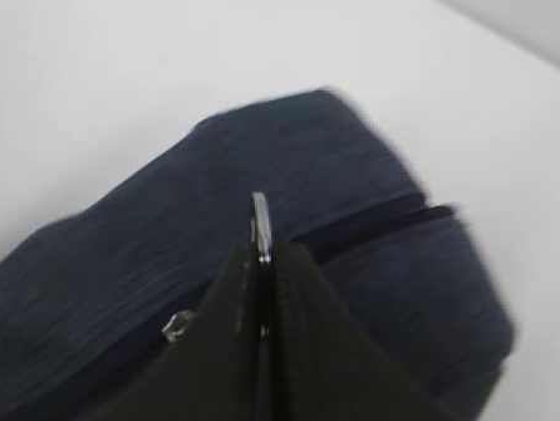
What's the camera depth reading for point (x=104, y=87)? 41.1 centimeters.
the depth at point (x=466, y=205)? 38.0 centimeters.
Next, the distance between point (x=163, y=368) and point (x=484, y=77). 40.2 centimeters.
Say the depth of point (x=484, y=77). 43.1 centimeters.
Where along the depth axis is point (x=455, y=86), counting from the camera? 42.6 centimeters.
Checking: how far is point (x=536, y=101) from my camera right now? 42.2 centimeters.
